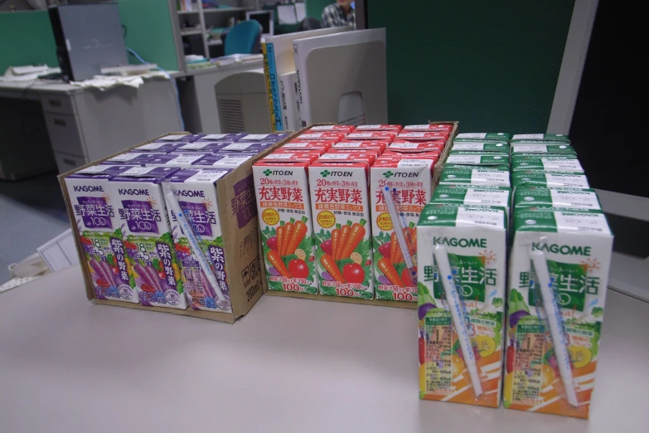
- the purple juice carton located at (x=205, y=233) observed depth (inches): 21.2
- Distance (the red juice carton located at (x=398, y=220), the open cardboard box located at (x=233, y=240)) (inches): 5.6
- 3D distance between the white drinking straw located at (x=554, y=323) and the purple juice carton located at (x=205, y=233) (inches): 11.2
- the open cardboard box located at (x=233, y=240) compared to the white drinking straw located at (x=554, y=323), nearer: white drinking straw
